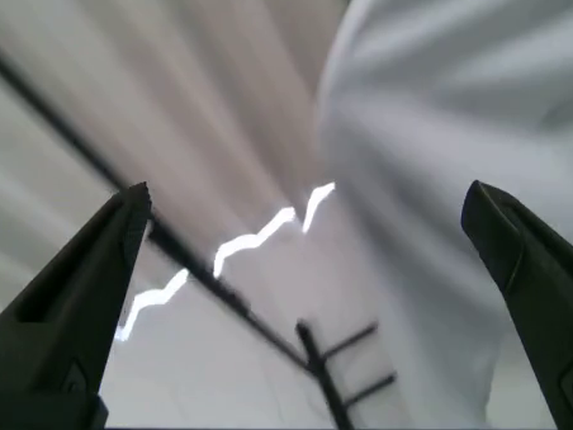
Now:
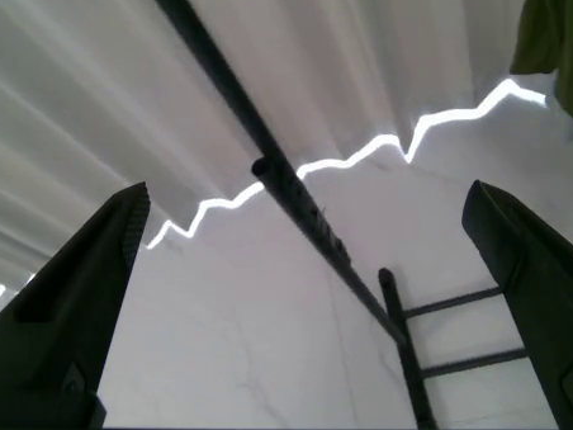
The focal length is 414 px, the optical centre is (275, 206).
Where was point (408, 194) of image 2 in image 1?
[311, 256]
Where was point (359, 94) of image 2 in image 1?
[254, 180]
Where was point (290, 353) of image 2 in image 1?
[231, 420]
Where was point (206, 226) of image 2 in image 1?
[139, 321]
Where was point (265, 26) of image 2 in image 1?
[164, 138]
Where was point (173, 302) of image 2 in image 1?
[113, 401]
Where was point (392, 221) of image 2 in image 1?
[301, 281]
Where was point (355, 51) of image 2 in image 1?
[242, 147]
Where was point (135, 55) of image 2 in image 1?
[55, 174]
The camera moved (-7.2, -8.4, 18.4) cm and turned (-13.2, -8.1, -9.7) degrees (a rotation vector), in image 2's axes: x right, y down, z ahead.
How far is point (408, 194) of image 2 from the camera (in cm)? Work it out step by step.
Match in image 1: (311, 256)
Lens distortion: small
Without the rotation = (311, 256) rotated by (13.2, 8.1, 9.7) degrees = (370, 171)
Parallax in x = 370 − 408 = -38 px
Pixels from centre = 370 − 275 = 95 px
Depth = (focal length × move right − pixels from centre × move ahead) / parallax = (414 × (-7.2) − 95 × 18.4) / (-38) = (-2980.8 − 1748) / (-38) = -4728.8 / (-38) = 124.4 cm
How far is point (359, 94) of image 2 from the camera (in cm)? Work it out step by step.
Match in image 1: (254, 180)
Lens distortion: small
Without the rotation = (254, 180) rotated by (13.2, 8.1, 9.7) degrees = (326, 83)
Parallax in x = 326 − 359 = -33 px
Pixels from centre = 326 − 275 = 51 px
Depth = (focal length × move right − pixels from centre × move ahead) / parallax = (414 × (-7.2) − 51 × 18.4) / (-33) = (-2980.8 − 938.4) / (-33) = -3919.2 / (-33) = 118.8 cm
